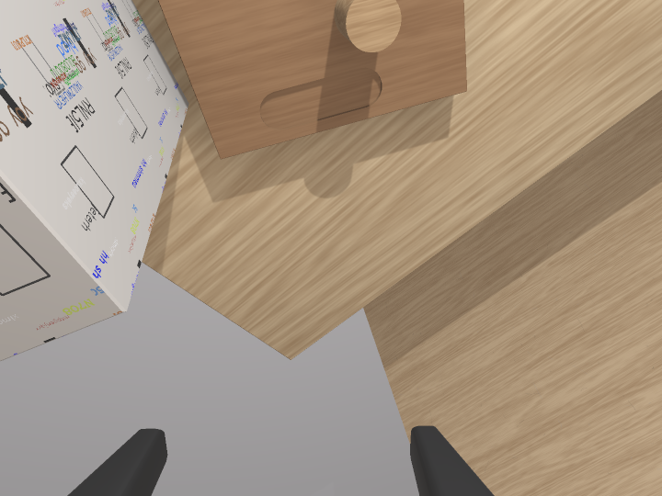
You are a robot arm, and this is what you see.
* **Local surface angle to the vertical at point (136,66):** 0°
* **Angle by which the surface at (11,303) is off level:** 0°
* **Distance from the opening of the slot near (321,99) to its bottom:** 0.3 cm
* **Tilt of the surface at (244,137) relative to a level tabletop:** 0°
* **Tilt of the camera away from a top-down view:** 36°
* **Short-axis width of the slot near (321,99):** 2.8 cm
